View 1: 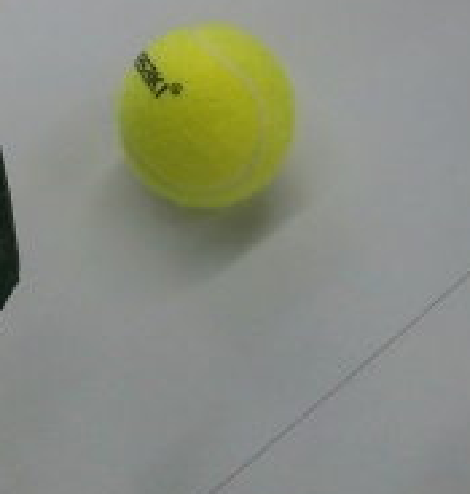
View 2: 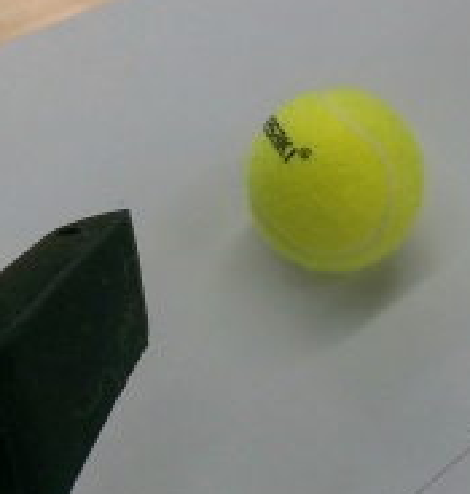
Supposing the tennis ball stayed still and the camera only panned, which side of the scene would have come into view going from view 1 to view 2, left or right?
Left
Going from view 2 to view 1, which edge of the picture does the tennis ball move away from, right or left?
Right
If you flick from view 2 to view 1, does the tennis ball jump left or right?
Left
